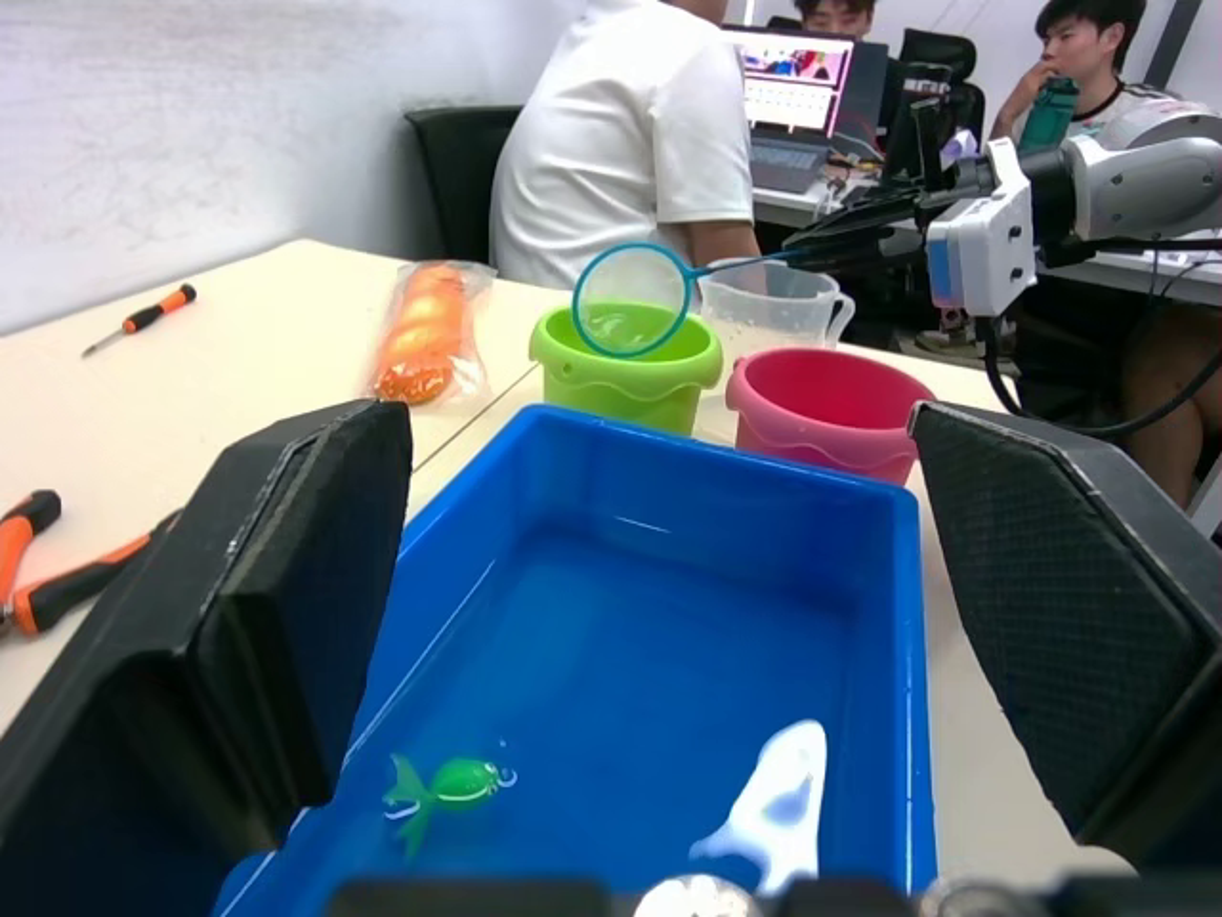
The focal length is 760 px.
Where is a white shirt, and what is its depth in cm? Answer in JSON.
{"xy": [631, 142], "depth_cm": 97.1}
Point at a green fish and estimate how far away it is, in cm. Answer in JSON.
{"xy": [464, 782], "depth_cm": 25.9}
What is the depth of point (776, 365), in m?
0.430
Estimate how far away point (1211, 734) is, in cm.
5.7
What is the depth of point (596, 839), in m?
0.248
